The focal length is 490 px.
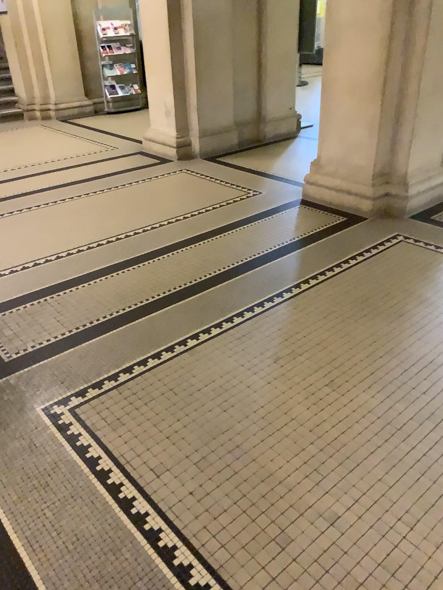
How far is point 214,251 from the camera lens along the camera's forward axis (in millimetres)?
3467

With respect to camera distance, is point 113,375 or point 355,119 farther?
point 355,119

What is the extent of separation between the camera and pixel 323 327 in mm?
2574

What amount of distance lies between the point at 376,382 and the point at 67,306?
1.74 metres

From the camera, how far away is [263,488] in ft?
5.58

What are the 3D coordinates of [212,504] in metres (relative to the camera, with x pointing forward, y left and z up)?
(1.65, 0.03, -0.73)

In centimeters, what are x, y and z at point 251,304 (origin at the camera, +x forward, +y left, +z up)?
(280, -18, -9)

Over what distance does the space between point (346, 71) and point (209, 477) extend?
3.21 metres

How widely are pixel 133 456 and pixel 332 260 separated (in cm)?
197

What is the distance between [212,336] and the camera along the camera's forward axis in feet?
8.30

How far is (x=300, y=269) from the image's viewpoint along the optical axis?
3174mm

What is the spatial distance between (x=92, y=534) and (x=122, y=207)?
318 cm

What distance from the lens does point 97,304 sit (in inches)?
112

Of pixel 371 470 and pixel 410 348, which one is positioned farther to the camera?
pixel 410 348

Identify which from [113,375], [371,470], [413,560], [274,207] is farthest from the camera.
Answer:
[274,207]

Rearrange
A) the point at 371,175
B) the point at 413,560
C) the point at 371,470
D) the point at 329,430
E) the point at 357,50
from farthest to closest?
1. the point at 371,175
2. the point at 357,50
3. the point at 329,430
4. the point at 371,470
5. the point at 413,560

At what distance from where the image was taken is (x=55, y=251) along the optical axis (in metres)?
3.53

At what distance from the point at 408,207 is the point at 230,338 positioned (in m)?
2.19

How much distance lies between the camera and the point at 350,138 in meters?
3.91

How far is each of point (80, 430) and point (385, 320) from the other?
1620 mm

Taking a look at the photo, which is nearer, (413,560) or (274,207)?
(413,560)

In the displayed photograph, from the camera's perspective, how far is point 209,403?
209 centimetres

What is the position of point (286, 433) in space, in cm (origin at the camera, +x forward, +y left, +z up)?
(192, -26, -57)
